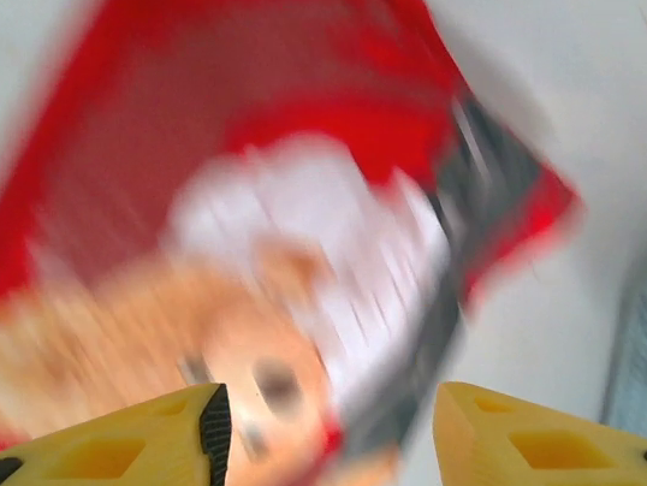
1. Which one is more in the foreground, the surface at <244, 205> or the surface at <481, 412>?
the surface at <481, 412>
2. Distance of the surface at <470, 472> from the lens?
roughly 7.2 cm
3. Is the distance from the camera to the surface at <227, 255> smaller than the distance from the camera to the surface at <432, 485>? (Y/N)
Y
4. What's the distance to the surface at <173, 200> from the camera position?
roughly 16.4 cm
